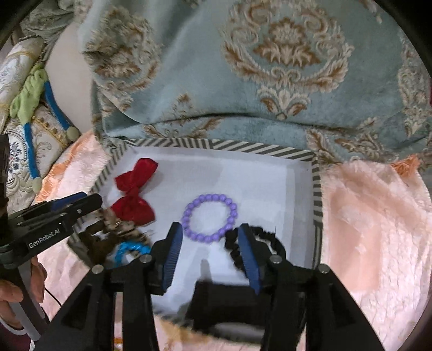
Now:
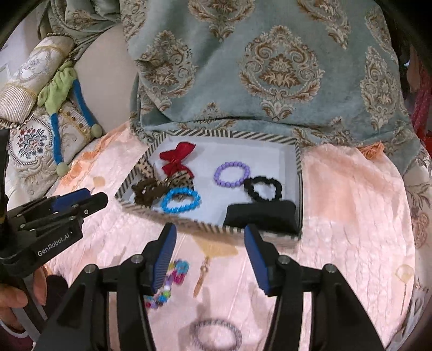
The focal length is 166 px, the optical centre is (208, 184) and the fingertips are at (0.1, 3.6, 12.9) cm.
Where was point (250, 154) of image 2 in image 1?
[240, 178]
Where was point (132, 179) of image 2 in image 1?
[82, 223]
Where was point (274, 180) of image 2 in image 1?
[274, 237]
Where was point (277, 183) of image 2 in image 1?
[277, 243]
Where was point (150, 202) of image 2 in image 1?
[100, 257]
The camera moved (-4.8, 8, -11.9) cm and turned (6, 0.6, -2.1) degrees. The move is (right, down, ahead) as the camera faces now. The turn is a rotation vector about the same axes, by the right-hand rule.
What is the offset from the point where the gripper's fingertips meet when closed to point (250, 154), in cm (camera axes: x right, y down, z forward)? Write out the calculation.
Same point in image 1: (240, 178)
Lens distortion: small
With the camera's turn undone = (240, 178) rotated by (-6, -0.6, 2.1) degrees = (238, 197)
Disparity in y = 197 - 154 = 43 px
Pixels from centre = 197 - 184 = 13 px
Depth = (focal length · move down - pixels from centre · move ahead) / disparity = (166 · 8 - 13 · (-11.9)) / 43 = (1328 - (-154.7)) / 43 = 1482.7 / 43 = 34.5 cm
Right of the camera ≈ 9.0 cm
Down from the camera ≈ -6.3 cm
Offset = (right, down, depth) - fingertips = (9.0, -6.3, 34.5) - (0.1, 3.6, 12.9) = (8.9, -9.9, 21.6) cm
If I closed now, would that point be between the fingertips? no
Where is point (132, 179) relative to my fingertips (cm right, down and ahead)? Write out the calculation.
Same point in image 1: (82, 223)
Lens distortion: too large to triangulate
Estimated depth ≈ 32.8 cm
Right of the camera ≈ -16.2 cm
Down from the camera ≈ -0.9 cm
Offset = (right, down, depth) - fingertips = (-16.2, -0.9, 32.8) - (0.1, 3.6, 12.9) = (-16.3, -4.5, 19.9) cm
If I closed now, would that point be between the fingertips? no
